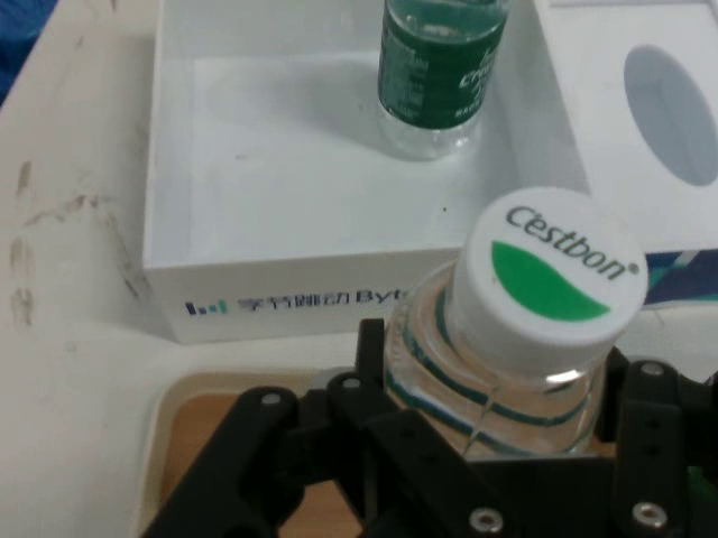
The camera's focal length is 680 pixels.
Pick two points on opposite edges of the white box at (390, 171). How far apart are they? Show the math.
Actual size ≈ 19.1 cm
Opposite edges: (149, 171), (582, 171)
Apparent size = 582 - 149 = 433 px
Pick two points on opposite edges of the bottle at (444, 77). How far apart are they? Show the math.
Actual size ≈ 5.5 cm
Opposite edges: (380, 72), (487, 81)
Apparent size = √((487 - 380)² + (81 - 72)²) = 107 px
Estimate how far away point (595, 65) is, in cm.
33.7
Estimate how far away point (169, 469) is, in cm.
30.1
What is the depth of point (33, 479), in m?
0.30
